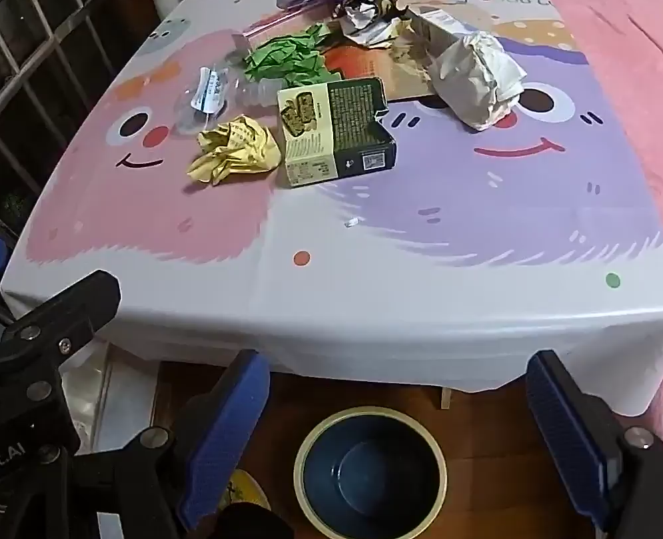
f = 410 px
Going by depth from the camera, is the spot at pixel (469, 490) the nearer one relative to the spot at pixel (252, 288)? No.
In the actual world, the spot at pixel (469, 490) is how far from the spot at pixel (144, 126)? About 95.1cm.
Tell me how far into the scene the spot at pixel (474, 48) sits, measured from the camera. About 33.8cm.
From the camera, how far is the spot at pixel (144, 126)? About 49.3cm.
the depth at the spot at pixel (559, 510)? About 73.5cm.
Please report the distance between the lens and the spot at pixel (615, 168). About 33.1cm.
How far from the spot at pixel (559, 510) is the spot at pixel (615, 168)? About 82.1cm.
